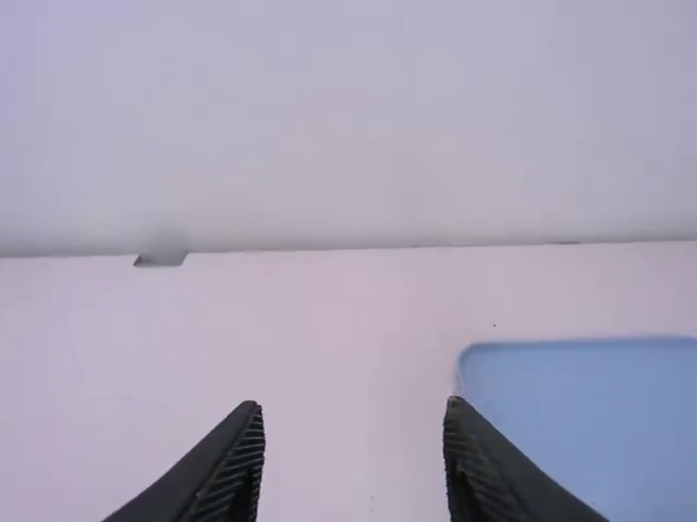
**Question:** How far off is the blue tray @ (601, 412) from the hand's fingertips?
(a) 69.3 cm
(b) 35.2 cm
**Answer:** b

